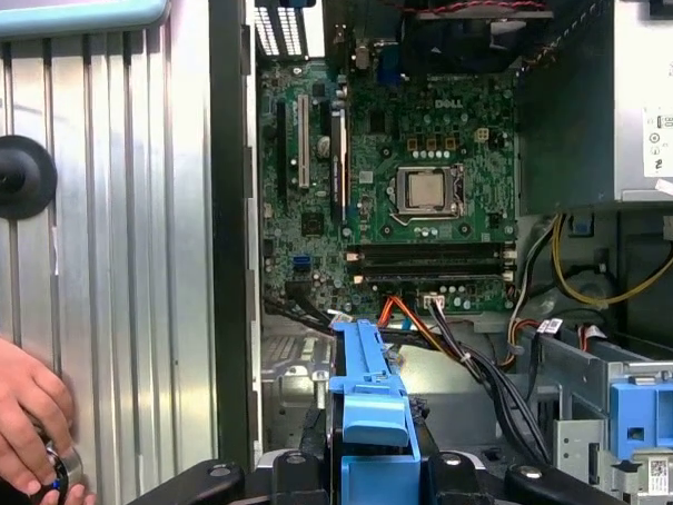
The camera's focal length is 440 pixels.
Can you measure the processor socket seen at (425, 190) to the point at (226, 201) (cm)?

21.7

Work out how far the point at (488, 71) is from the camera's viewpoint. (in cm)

36.5

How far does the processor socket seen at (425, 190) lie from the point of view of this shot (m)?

0.419

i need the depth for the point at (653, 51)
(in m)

0.282

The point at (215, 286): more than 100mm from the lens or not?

yes

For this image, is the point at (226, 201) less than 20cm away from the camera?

no

